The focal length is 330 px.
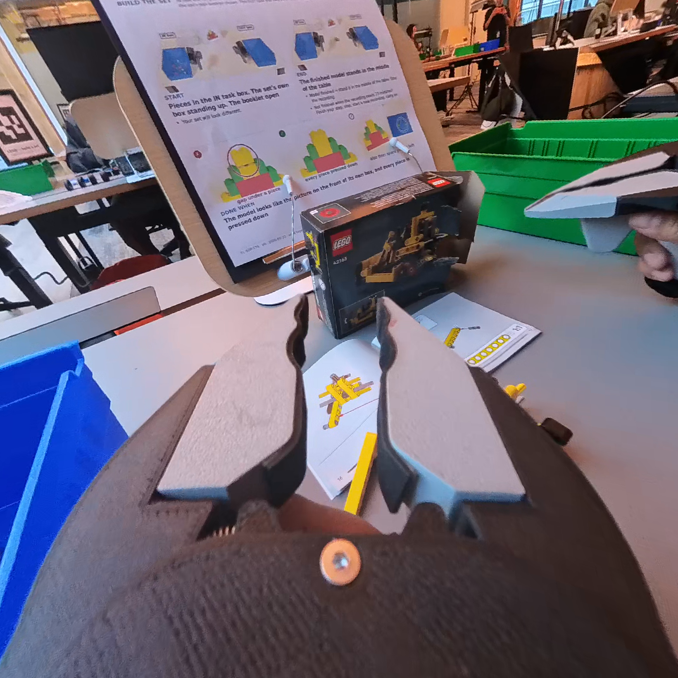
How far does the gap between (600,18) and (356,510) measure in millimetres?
4053

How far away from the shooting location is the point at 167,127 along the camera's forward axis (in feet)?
0.94

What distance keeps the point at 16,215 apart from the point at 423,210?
159.8 cm

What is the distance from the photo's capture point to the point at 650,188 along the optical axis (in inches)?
9.12

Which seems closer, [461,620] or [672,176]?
[461,620]

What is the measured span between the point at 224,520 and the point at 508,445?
6.0 cm

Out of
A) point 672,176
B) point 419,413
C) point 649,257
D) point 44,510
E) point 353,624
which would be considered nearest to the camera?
point 353,624

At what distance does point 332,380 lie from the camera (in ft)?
0.90

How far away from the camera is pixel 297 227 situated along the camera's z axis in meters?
0.34

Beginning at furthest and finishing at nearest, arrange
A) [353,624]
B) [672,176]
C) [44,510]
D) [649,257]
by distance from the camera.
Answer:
[649,257]
[672,176]
[44,510]
[353,624]

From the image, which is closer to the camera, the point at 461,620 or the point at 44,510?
the point at 461,620

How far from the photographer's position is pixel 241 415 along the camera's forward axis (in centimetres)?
7.9

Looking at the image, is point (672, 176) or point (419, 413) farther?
point (672, 176)

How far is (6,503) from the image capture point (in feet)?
0.82

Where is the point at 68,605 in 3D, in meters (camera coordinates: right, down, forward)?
(-0.039, 0.039, 0.050)

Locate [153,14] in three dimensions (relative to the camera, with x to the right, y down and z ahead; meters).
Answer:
(-0.158, -0.276, 0.279)

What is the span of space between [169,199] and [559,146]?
589 millimetres

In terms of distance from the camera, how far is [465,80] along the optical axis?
1887mm

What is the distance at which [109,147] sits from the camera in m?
1.34

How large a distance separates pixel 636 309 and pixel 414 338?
1.075 feet

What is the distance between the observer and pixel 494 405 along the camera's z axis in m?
0.08

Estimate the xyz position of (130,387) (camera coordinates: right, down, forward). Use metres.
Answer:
(-0.206, 0.048, 0.335)

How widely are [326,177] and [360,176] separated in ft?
0.14
